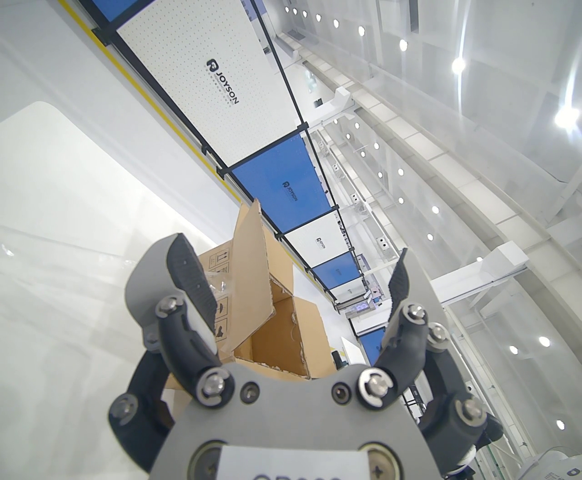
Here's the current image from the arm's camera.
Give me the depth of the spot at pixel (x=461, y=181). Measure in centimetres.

475.3cm

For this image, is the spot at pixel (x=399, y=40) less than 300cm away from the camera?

nope

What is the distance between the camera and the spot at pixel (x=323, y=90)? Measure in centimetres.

710.6cm

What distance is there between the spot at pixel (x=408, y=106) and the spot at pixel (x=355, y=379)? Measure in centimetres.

703.5cm

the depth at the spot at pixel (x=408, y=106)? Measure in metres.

5.439m

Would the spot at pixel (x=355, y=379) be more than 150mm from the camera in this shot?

nope

